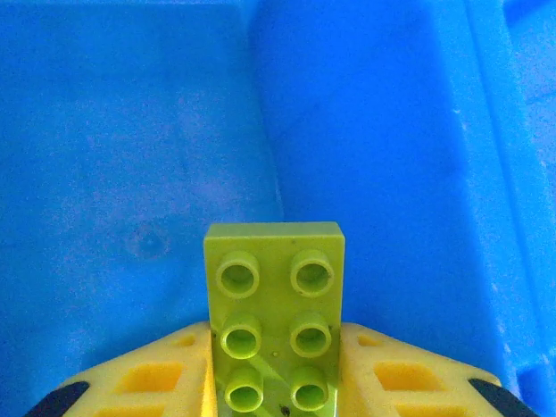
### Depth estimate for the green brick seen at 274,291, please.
Depth: 8.0 centimetres.

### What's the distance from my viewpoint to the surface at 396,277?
Roughly 10.6 centimetres from the viewpoint.

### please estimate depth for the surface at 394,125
I'd say 9.5 centimetres.

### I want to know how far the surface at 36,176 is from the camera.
Roughly 14.2 centimetres.

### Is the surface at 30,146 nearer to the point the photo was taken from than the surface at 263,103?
Yes

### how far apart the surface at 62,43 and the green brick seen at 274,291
About 14.8 centimetres, straight-line.

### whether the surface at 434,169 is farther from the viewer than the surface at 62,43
No

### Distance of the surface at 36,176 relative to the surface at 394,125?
14.0 centimetres or so.

